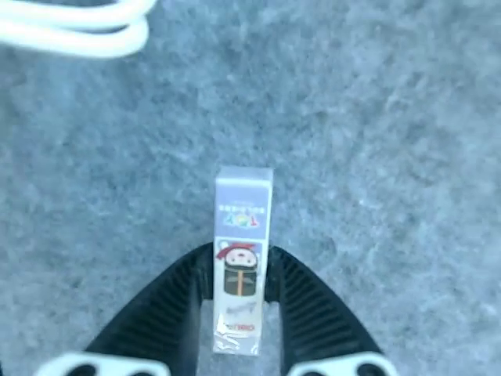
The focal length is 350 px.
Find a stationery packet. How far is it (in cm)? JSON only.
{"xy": [243, 204], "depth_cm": 10.5}
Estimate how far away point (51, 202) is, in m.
0.14
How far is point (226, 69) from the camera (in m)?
0.13
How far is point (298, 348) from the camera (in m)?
0.08
